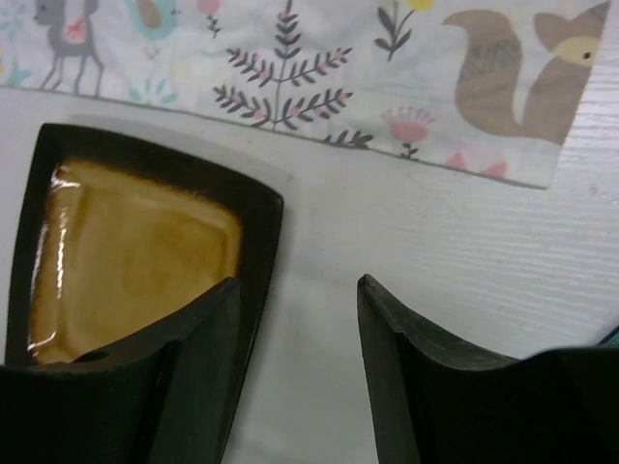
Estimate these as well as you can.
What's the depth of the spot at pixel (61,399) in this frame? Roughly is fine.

About 0.05 m

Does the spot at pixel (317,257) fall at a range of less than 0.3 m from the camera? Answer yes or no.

Yes

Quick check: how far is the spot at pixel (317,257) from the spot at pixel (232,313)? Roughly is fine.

About 0.09 m

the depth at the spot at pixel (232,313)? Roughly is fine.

About 0.13 m

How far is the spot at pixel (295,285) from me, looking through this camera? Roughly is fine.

About 0.21 m

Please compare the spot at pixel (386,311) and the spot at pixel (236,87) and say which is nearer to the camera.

The spot at pixel (386,311)

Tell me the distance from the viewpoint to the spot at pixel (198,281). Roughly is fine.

About 0.23 m

